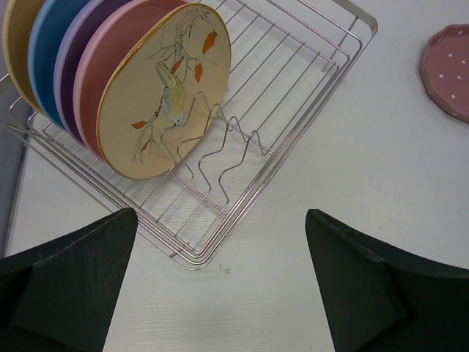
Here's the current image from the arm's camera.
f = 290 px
* **the dish rack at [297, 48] L/R of the fingertips:** right
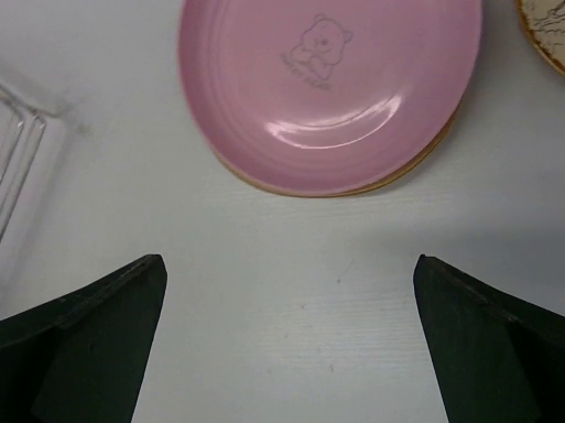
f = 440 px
* **the pink plate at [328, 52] L/R of the fingertips:** right
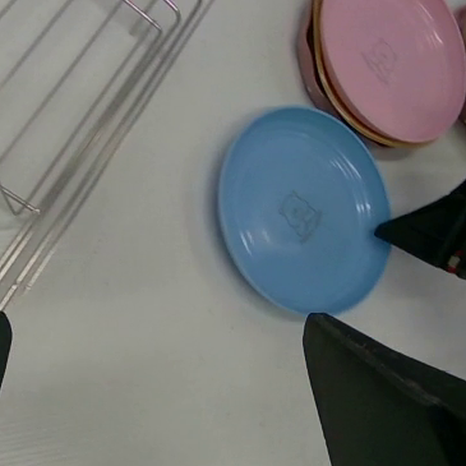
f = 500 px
* **the rack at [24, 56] L/R of the fingertips:** left
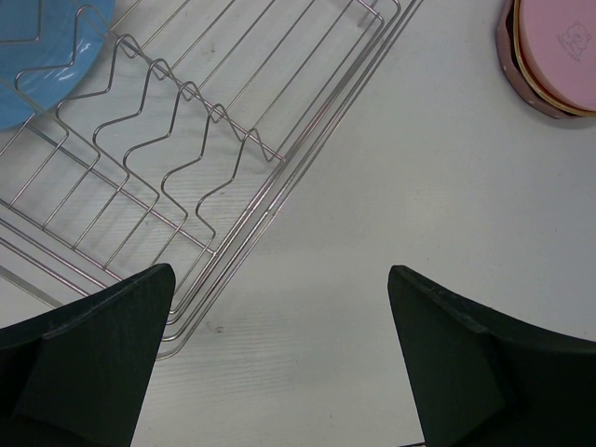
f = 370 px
* **the blue plate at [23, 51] L/R of the fingertips:** left
